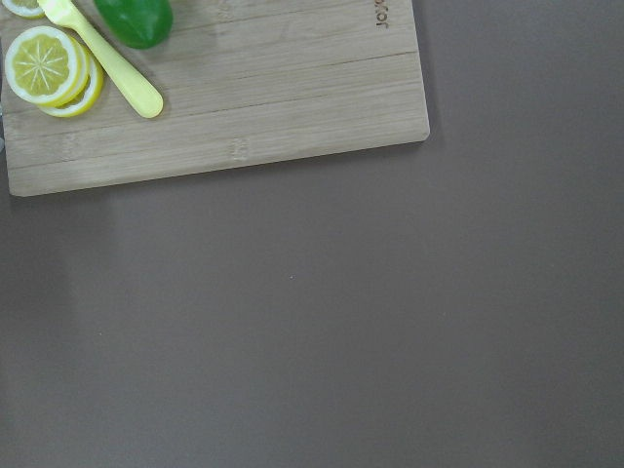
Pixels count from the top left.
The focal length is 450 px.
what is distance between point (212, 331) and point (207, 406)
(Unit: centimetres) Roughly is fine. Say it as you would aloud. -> six centimetres
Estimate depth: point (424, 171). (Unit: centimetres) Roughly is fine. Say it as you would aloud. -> thirty-five centimetres
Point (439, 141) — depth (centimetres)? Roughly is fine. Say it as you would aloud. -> thirty-five centimetres
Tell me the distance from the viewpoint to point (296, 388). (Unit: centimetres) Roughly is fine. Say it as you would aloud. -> thirty-five centimetres
